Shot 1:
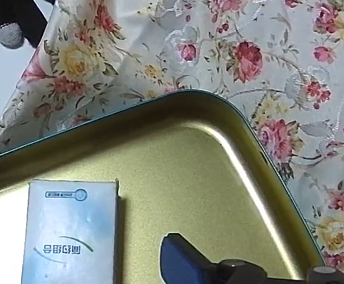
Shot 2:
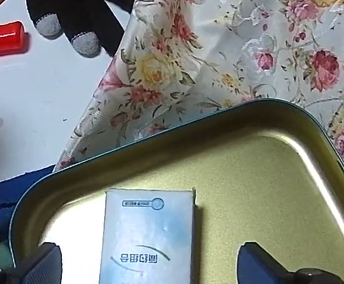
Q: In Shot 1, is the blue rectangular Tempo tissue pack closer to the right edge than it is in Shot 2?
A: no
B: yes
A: A
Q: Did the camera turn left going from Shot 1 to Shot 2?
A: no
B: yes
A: B
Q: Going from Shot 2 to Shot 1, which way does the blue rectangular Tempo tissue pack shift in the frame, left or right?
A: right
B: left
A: B
